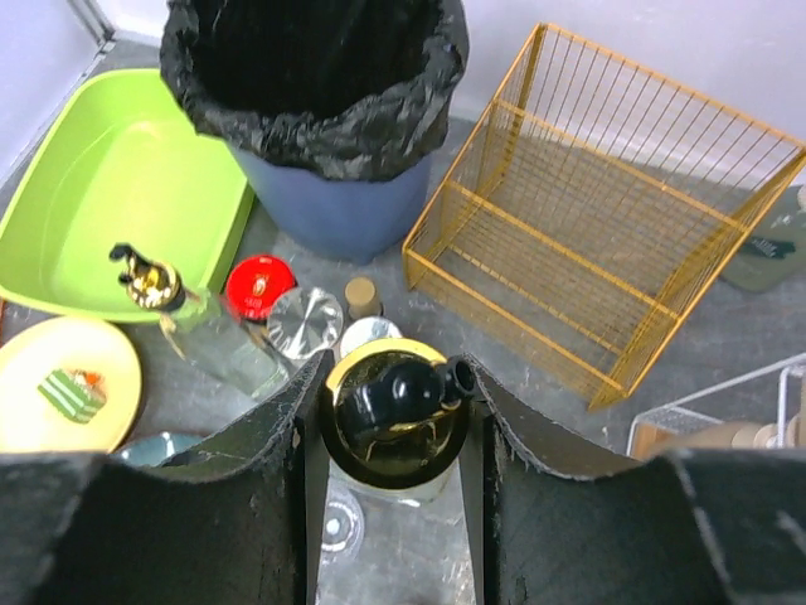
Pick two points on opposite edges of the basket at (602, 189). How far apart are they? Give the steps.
Real size ≈ 39.4 cm
Edges: (503, 344), (678, 84)
Size in pixels = √((678 - 503)² + (344 - 84)²) = 313 px
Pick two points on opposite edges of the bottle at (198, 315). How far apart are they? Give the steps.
Real size ≈ 5.3 cm
Edges: (171, 344), (218, 296)
Size in pixels = √((218 - 171)² + (344 - 296)²) = 67 px
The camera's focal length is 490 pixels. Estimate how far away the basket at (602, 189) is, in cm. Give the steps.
Distance from the camera = focal length × real size / size in pixels = 490 × 39.4 / 313 = 61.7 cm
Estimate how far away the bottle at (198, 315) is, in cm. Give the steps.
Distance from the camera = focal length × real size / size in pixels = 490 × 5.3 / 67 = 38.8 cm
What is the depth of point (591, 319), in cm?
59.2
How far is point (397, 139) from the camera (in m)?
0.39
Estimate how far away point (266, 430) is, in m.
0.09
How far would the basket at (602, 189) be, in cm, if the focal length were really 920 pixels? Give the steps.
Distance from the camera = focal length × real size / size in pixels = 920 × 39.4 / 313 = 115.8 cm
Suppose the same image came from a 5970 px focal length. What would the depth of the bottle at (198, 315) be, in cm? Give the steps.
Distance from the camera = focal length × real size / size in pixels = 5970 × 5.3 / 67 = 472.3 cm
